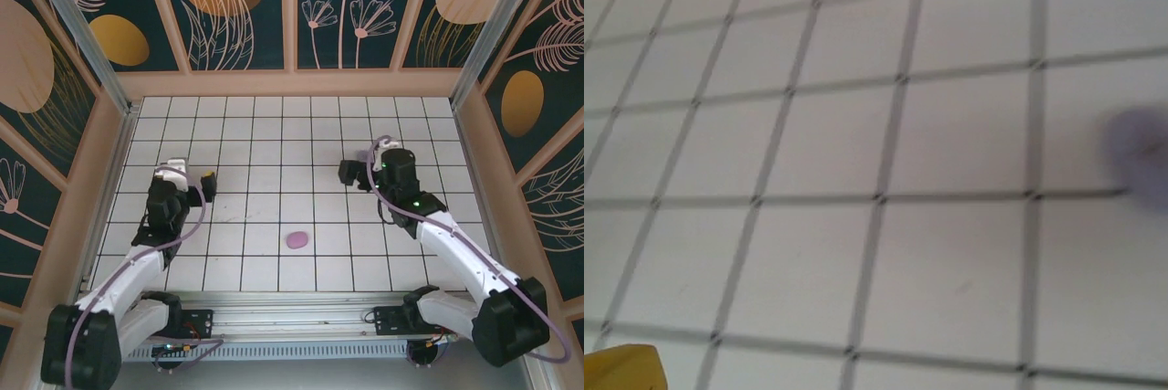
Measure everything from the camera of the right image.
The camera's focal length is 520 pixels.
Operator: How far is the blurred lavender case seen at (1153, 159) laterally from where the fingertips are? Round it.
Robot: 13 cm right
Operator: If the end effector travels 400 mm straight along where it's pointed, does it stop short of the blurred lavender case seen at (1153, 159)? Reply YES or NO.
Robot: NO
